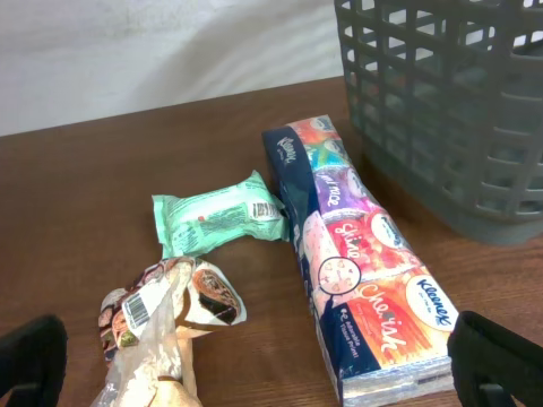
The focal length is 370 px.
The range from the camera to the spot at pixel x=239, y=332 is 270 millimetres.
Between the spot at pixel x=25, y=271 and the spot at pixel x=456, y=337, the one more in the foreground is the spot at pixel x=456, y=337.
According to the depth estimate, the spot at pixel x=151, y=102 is 602 millimetres from the camera.
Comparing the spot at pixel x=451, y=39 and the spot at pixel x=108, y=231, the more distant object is the spot at pixel x=108, y=231.
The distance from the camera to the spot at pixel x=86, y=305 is 310 millimetres.
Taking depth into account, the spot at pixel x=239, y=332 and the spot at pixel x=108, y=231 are 196 millimetres apart.
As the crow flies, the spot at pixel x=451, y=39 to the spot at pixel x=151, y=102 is 497 millimetres.
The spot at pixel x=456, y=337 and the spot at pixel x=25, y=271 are 387 millimetres apart.
